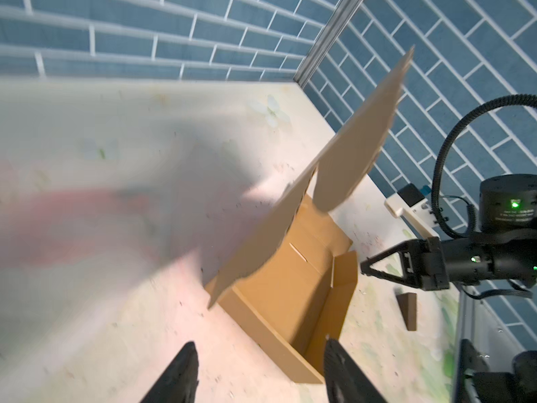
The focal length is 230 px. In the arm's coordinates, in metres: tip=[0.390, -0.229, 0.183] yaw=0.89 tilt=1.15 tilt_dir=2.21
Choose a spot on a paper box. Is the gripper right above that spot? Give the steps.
Paper box: at (282, 286)
Where the gripper would land: (173, 368)
Error right in the picture ≈ 0.130 m
Error up in the picture ≈ 0.094 m
Picture right, in the arm's axes = (cos(yaw), sin(yaw)) = (cos(0.89), sin(0.89)) = (0.629, 0.777)
Picture up, in the arm's axes = (-sin(yaw), cos(yaw)) = (-0.777, 0.629)
Move = error right * picture right + error up * picture up = 0.130 * (0.629, 0.777) + 0.094 * (-0.777, 0.629) = (0.009, 0.160) m
Goal = tip + move = (0.390, -0.229) + (0.009, 0.160) = (0.399, -0.069) m
Distance to move = sqrt(0.009^2 + 0.160^2) = 0.160 m
Lined up (within 0.02 m)? 0.160 >= 0.02, so no
